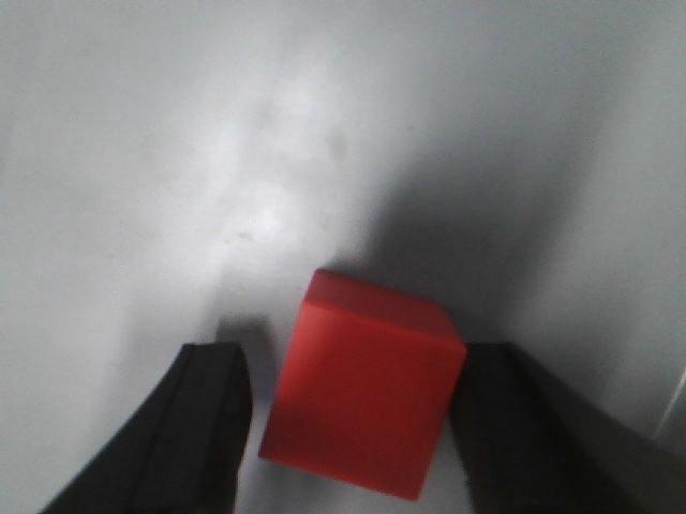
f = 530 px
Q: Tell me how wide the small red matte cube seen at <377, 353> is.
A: 3.4cm
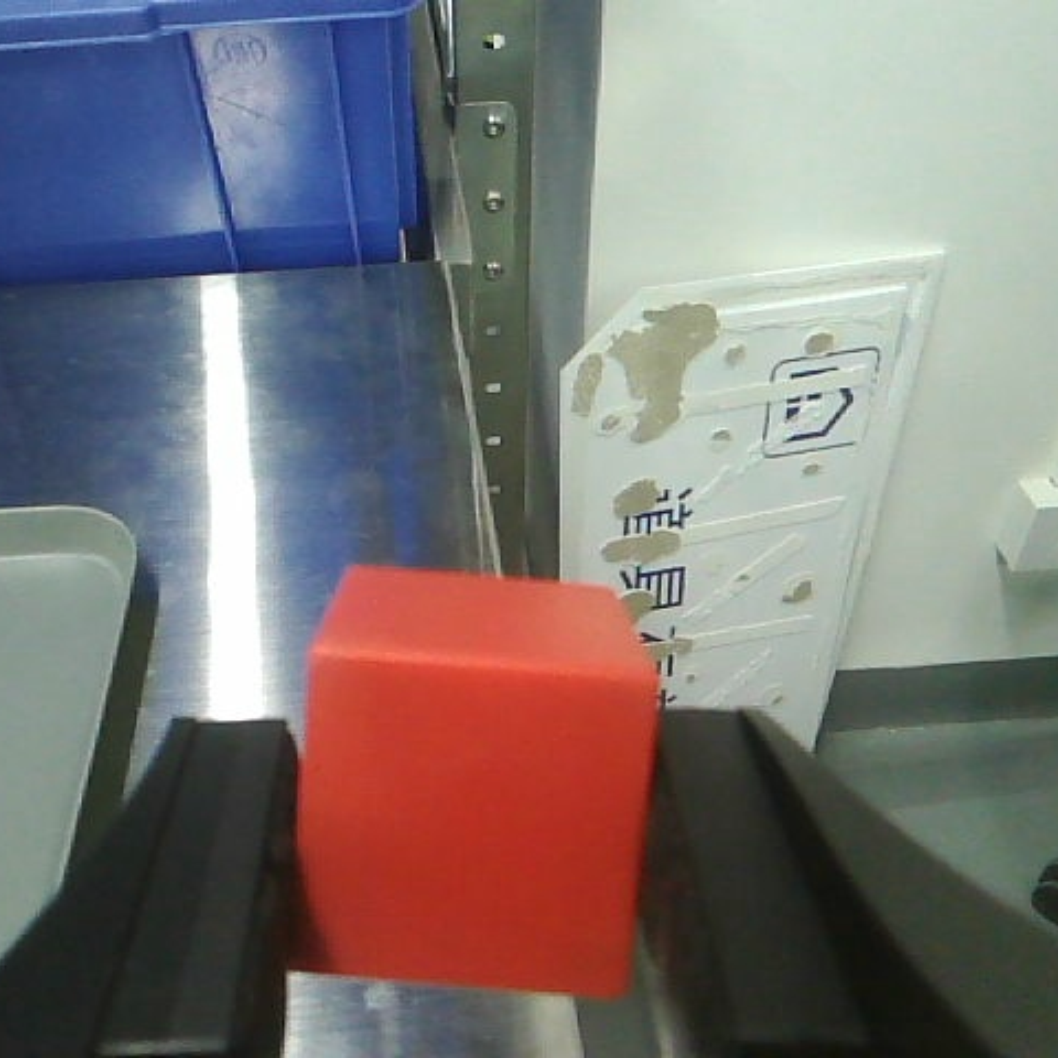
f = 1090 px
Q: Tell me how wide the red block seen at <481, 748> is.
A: 3.1cm
